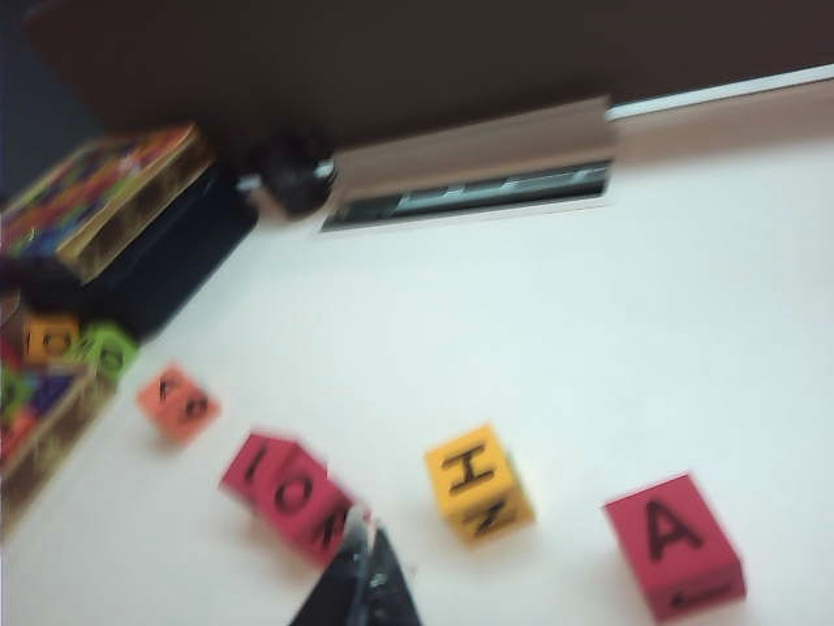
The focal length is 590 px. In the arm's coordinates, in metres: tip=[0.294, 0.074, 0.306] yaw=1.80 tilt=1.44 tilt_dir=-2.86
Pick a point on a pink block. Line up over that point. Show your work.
Pink block: at (262, 457)
Where the gripper would land: below the picture
Gap right in the picture ≈ -0.221 m
Gap up in the picture ≈ 0.228 m
Picture right, in the arm's axes = (cos(yaw), sin(yaw)) = (cos(1.80), sin(1.80)) = (-0.227, 0.974)
Picture up, in the arm's axes = (-sin(yaw), cos(yaw)) = (-0.974, -0.227)
Move = gap right × picture right + gap up × picture up = -0.221 × (-0.227, 0.974) + 0.228 × (-0.974, -0.227) = (-0.172, -0.267) m
Target = tip + move = (0.294, 0.074) + (-0.172, -0.267) = (0.122, -0.193) m
Distance to move = √((-0.172)² + (-0.267)²) = 0.318 m
Lined up before moving (within 0.02 m)? 0.318 ≥ 0.02, so no
